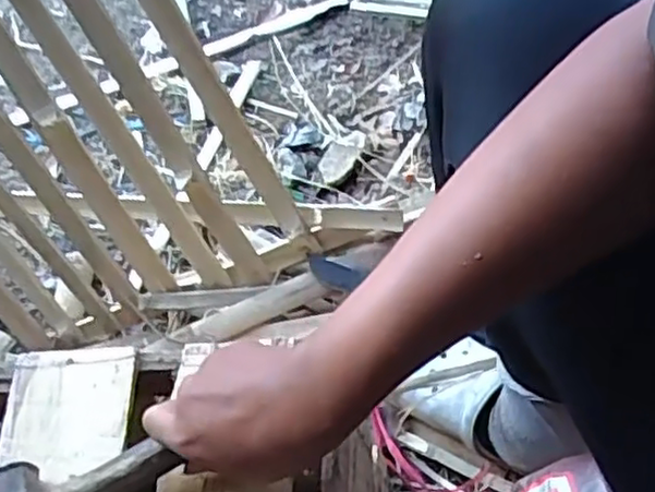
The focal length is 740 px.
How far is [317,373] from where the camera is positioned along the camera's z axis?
15.45 inches

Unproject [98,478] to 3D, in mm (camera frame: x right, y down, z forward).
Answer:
(-145, 148, 468)

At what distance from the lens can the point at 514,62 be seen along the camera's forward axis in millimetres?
485

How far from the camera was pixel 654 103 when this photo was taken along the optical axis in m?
0.335

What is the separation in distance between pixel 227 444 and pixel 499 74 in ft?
0.935

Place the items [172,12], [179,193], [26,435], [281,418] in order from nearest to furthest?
1. [281,418]
2. [26,435]
3. [172,12]
4. [179,193]

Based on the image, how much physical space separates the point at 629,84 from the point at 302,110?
0.784 metres

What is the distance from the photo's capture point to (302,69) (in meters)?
1.138

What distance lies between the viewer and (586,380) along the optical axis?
498 millimetres

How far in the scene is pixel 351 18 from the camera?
3.834 feet

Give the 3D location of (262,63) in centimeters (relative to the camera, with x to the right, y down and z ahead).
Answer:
(-9.2, -26.0, 115.3)

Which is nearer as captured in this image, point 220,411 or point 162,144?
point 220,411

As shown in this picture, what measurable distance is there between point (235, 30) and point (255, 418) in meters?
0.901

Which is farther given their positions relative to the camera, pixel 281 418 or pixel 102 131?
pixel 102 131

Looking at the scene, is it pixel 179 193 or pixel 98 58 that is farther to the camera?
pixel 179 193

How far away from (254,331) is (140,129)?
0.255m

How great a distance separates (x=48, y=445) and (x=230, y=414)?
7.19 inches

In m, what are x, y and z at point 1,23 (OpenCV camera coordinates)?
(-0.293, -0.196, 0.737)

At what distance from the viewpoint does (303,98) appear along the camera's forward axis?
3.630 ft

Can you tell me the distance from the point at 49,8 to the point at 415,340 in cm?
51.9

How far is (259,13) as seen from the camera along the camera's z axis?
3.961 ft

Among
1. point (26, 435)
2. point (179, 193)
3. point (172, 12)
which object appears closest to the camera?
point (26, 435)

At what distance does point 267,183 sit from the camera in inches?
33.19
